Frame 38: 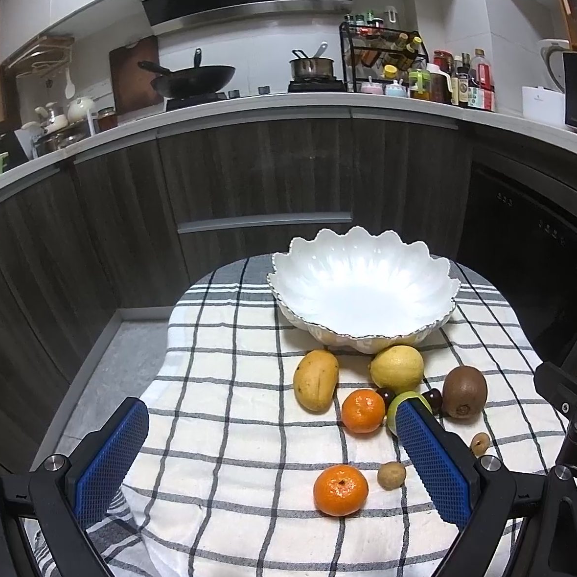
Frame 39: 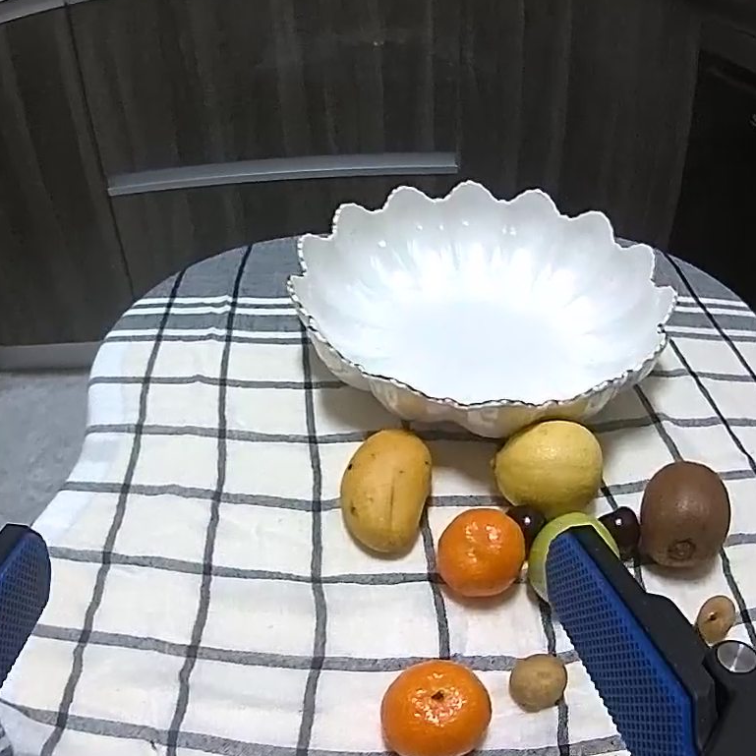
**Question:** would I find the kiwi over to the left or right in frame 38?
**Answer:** right

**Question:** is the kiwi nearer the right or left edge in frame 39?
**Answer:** right

